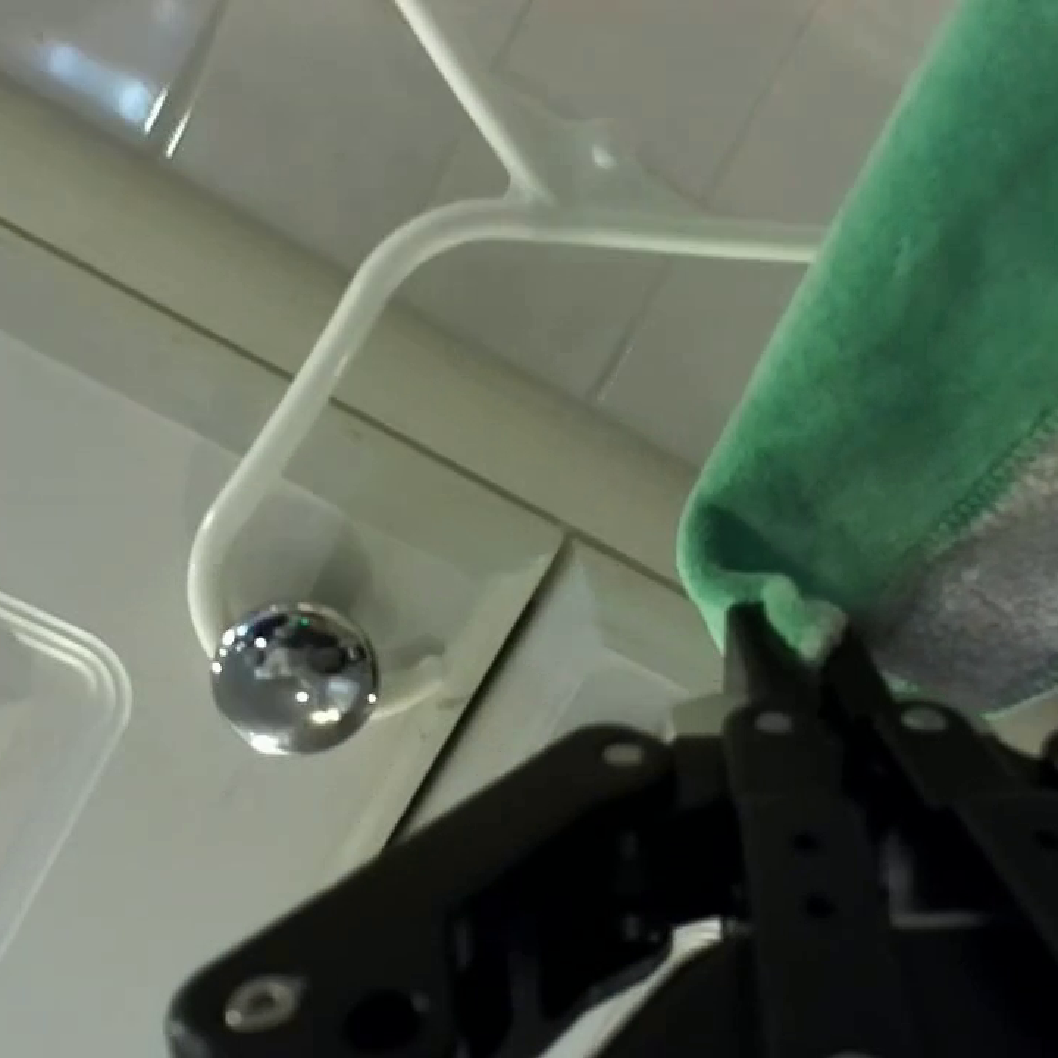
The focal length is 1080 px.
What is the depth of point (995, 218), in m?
0.14
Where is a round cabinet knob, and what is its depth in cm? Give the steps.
Pixel: (291, 670)
Endpoints: (211, 683), (377, 673)
Size in pixels = √((377 - 211)² + (683 - 673)²) = 166 px
Actual size ≈ 3.1 cm
Distance = focal length × actual size / size in pixels = 1080 × 3.1 / 166 = 20.2 cm
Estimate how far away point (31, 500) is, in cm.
20.7
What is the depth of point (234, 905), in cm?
23.6
